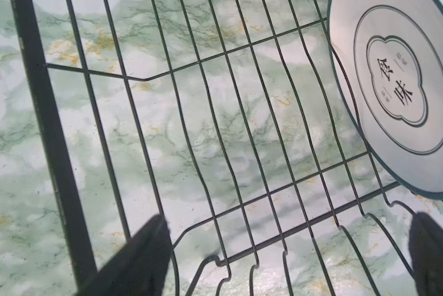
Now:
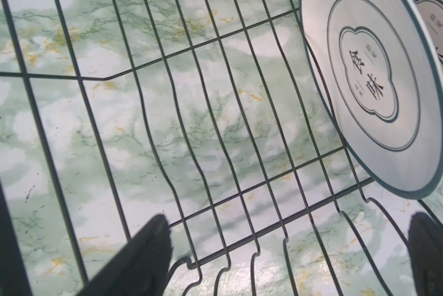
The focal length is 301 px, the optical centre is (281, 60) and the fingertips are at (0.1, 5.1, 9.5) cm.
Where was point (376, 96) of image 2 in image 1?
[404, 101]
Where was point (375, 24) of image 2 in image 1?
[406, 33]
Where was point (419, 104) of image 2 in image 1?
out of view
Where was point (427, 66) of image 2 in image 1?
out of view
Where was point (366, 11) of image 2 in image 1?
[397, 21]
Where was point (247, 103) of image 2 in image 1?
[275, 107]
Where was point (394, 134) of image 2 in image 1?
[421, 138]
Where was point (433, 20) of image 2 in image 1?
out of view
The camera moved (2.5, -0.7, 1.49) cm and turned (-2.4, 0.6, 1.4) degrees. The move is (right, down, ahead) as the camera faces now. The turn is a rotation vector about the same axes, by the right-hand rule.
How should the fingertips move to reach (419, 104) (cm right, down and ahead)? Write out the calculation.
Match in image 1: out of view, so can't triangulate
Depth ≈ 16.8 cm
Right of the camera ≈ 7.7 cm
Down from the camera ≈ 2.3 cm
Offset = (right, down, depth) - fingertips = (7.7, 2.3, 16.8) - (0.1, 5.1, 9.5) = (7.6, -2.8, 7.3) cm
Would closing now pinch that exact spot? no
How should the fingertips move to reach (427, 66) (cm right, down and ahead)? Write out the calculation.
Match in image 1: out of view, so can't triangulate
Depth ≈ 15.2 cm
Right of the camera = (x - centre x) * depth / focal length = (427 - 281) * 15.2 / 301 = 7.4 cm
Down from the camera = (y - centre y) * depth / focal length = (66 - 60) * 15.2 / 301 = 0.3 cm
Offset = (right, down, depth) - fingertips = (7.4, 0.3, 15.2) - (0.1, 5.1, 9.5) = (7.3, -4.8, 5.7) cm
Would closing now pinch that exact spot? no
